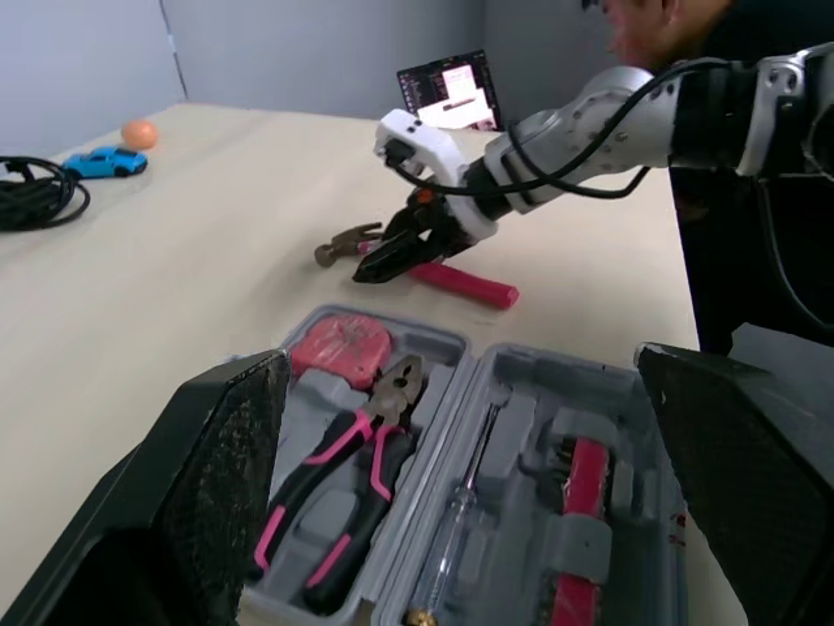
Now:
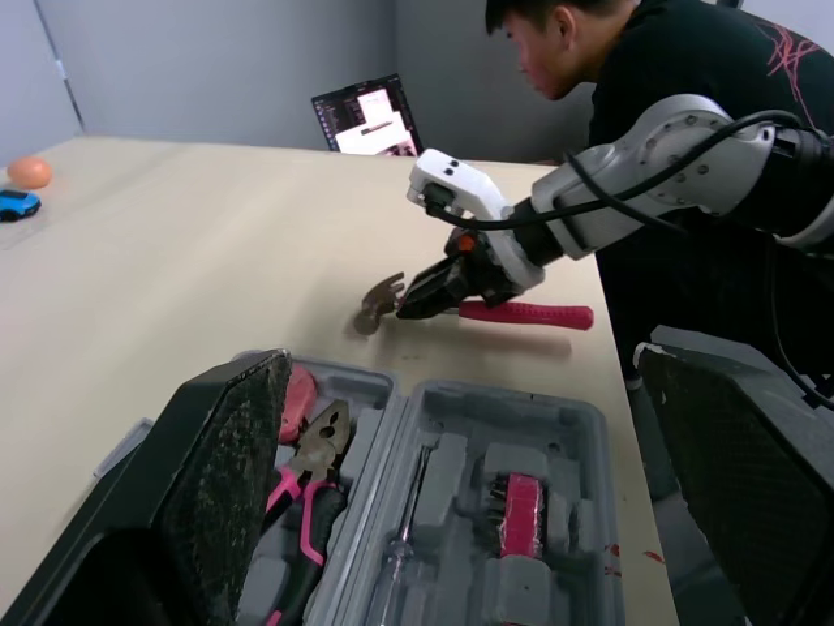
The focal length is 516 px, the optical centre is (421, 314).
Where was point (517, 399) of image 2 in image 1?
[589, 369]
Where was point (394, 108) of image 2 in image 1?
[477, 85]
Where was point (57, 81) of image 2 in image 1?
[168, 54]
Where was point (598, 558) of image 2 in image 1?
[662, 526]
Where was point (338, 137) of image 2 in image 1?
[420, 112]
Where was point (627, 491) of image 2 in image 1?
hidden
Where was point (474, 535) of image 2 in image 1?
[537, 493]
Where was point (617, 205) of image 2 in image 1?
moved
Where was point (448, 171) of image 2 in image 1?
moved
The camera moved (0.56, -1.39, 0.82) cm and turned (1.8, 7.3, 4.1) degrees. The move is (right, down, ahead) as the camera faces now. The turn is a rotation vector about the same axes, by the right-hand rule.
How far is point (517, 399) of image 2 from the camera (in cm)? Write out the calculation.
In image 1: (589, 369)
Lens distortion: small
Without the rotation = (589, 369) rotated by (-1.8, -7.3, -4.1) degrees = (523, 374)
Disparity in y = 374 − 399 = -25 px
Pixels from centre = 374 − 314 = 60 px
Depth = (focal length × move down − pixels from centre × move ahead) / disparity = (516 × (-1.39) − 60 × 0.82) / (-25) = (-717.24 − 49.2) / (-25) = -766.44 / (-25) = 30.7 cm
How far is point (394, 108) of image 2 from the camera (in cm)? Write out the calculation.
In image 1: (477, 85)
Lens distortion: small
Without the rotation = (477, 85) rotated by (-1.8, -7.3, -4.1) degrees = (395, 104)
Disparity in y = 104 − 108 = -4 px, too small to triangulate
Estimated depth ≈ 105.0 cm
